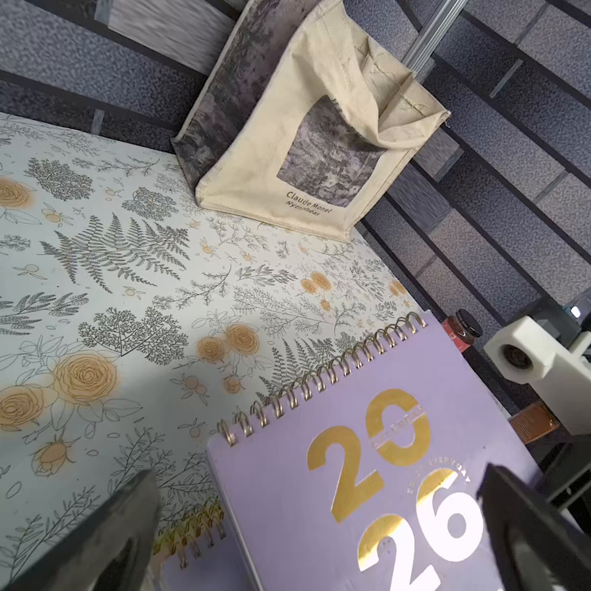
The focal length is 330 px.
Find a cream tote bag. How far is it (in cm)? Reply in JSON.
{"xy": [344, 117], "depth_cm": 46.7}
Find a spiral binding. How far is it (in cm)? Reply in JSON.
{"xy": [397, 329], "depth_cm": 20.1}
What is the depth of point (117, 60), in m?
0.431
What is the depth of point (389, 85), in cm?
60.9
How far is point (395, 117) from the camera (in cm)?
58.3
